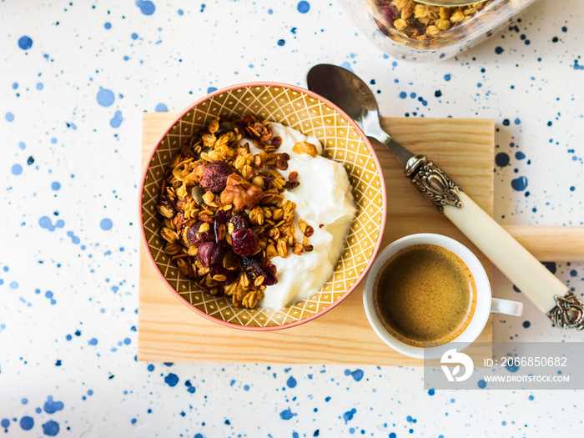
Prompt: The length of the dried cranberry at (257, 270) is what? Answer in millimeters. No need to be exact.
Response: 23mm

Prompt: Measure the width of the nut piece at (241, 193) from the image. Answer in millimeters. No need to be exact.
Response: 19mm

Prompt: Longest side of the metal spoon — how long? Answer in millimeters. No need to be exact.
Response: 209mm

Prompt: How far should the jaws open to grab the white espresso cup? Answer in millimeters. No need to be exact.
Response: 66mm

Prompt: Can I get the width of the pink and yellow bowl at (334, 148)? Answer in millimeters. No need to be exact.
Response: 133mm

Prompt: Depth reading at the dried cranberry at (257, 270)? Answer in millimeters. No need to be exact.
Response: 332mm

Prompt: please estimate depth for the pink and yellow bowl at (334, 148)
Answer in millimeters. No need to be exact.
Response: 357mm

